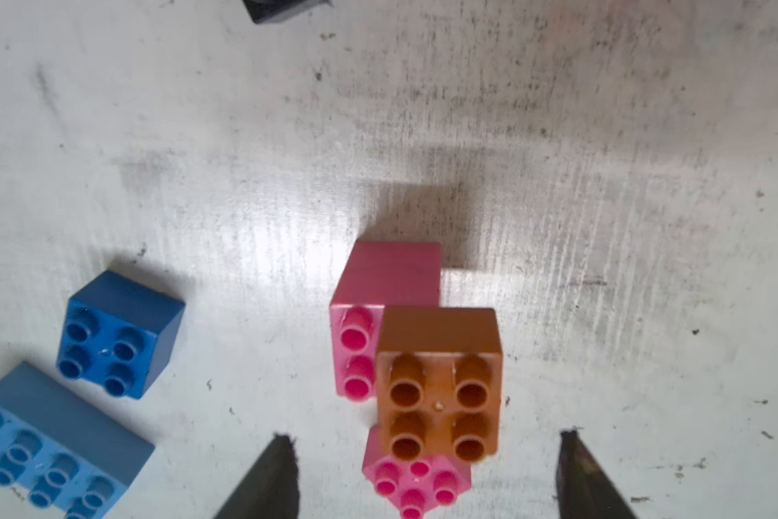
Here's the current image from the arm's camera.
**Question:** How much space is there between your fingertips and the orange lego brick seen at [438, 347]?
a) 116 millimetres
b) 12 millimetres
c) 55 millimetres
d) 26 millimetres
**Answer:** d) 26 millimetres

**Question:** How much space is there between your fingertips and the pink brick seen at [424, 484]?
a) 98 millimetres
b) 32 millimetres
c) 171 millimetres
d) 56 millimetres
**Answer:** a) 98 millimetres

